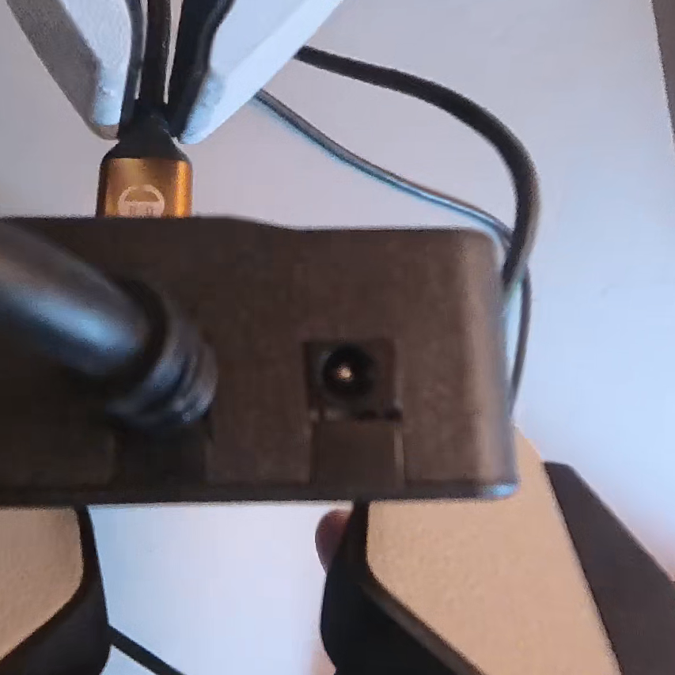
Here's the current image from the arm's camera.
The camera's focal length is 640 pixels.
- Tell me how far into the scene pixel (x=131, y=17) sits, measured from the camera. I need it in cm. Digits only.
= 8.2
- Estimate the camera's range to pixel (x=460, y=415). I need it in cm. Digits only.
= 5.1
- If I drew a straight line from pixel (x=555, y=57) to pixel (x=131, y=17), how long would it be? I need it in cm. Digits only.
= 35.6
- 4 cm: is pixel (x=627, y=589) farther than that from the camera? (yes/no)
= Yes
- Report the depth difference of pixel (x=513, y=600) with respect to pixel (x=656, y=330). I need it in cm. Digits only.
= -31.7
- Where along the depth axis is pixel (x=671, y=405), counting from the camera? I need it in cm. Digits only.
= 38.6
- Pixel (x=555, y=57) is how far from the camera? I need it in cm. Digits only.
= 39.0
